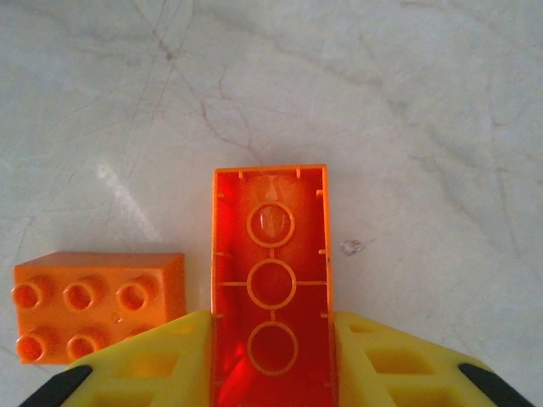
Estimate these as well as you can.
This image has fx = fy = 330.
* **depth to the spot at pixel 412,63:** 0.106 m
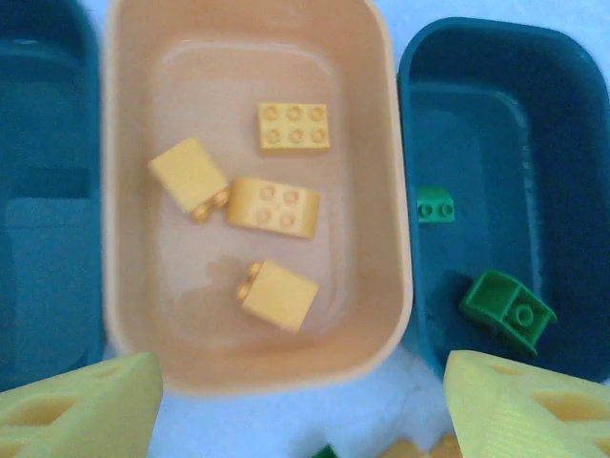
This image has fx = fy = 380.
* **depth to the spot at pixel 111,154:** 0.187 m
